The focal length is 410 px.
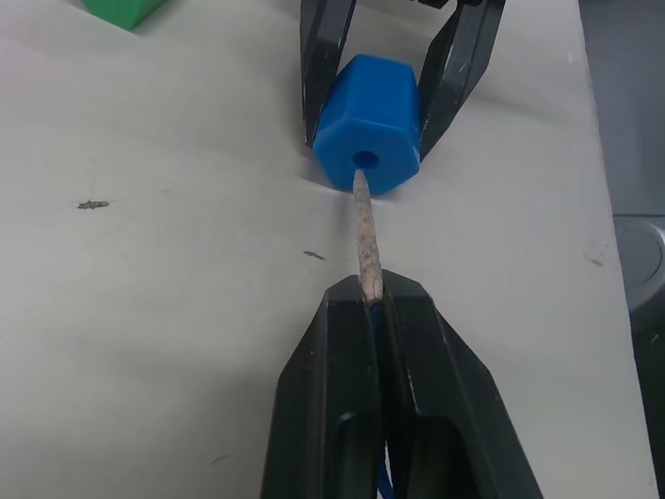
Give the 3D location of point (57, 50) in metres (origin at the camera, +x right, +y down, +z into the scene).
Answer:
(-0.096, -0.069, 0.141)

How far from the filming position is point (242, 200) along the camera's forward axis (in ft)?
0.417

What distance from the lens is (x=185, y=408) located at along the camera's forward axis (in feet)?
0.314

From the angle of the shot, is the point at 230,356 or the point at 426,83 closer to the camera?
the point at 230,356

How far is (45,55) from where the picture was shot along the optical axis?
5.49 inches

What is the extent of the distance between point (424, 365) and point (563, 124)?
6.42 inches

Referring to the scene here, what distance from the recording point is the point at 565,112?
0.183 meters

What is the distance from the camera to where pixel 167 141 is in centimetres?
13.3

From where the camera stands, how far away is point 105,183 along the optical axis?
122 mm

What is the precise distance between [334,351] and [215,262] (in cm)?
6.4

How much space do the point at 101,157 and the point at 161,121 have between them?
0.023 meters

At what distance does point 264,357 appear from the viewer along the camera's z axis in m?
0.104

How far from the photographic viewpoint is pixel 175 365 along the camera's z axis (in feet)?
0.329

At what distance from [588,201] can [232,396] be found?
0.147m

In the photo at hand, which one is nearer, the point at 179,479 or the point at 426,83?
the point at 179,479

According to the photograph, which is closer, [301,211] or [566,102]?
[301,211]

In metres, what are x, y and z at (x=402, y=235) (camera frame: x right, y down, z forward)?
(0.022, -0.004, 0.131)

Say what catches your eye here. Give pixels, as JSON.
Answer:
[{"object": "lace", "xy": [366, 236]}]
